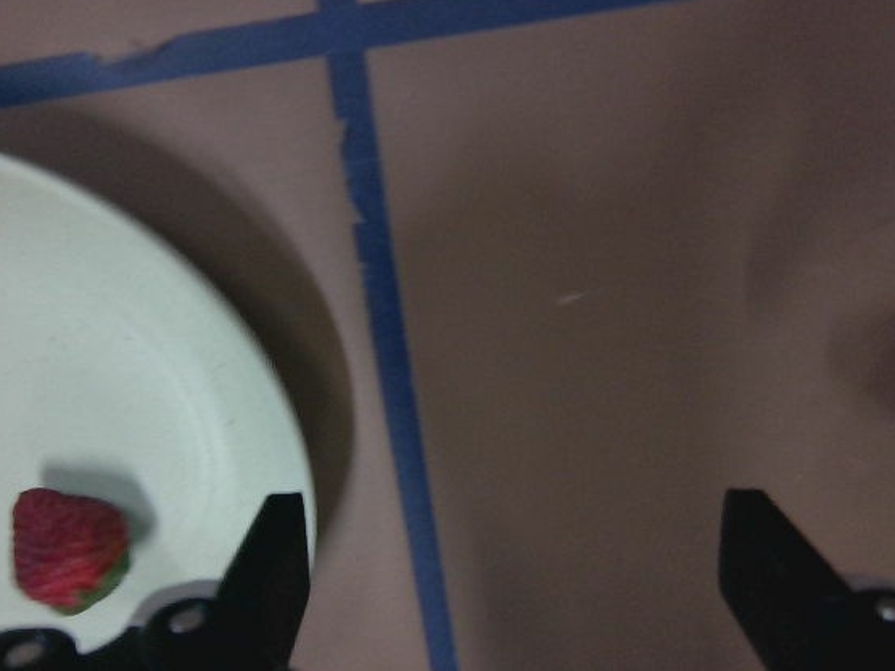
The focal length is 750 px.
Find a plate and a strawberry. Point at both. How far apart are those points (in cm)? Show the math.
Plate: pixel (97, 372), depth ≈ 21.2 cm
Strawberry: pixel (71, 560), depth ≈ 21.5 cm
Gap across the image ≈ 5.5 cm
Depth gap = 21.5 - 21.2 = 0.3 cm
Distance = √(gap across the image² + depth gap²) = √(5.5² + 0.3²) = 5.5 cm
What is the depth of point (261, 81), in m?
0.181
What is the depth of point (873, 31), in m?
0.166
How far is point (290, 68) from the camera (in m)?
0.180
